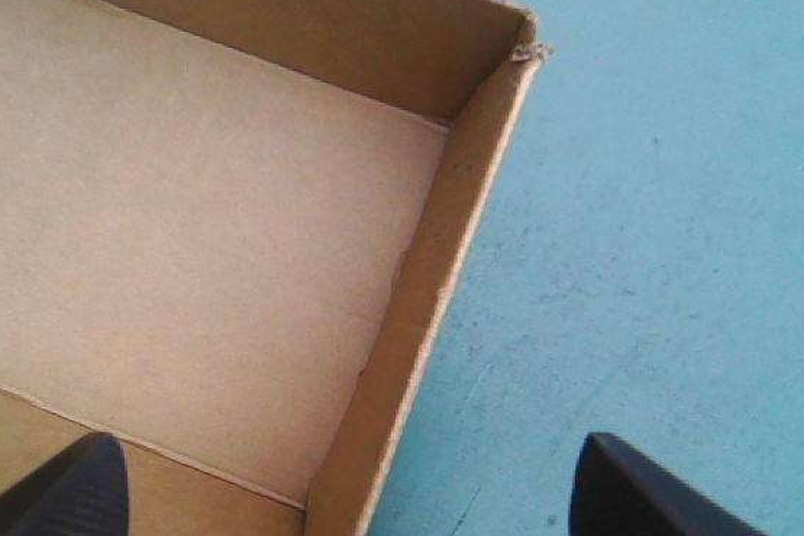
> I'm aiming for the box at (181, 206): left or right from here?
The box at (181, 206)? left.
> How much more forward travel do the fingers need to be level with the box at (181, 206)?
Something like 20.7 centimetres.
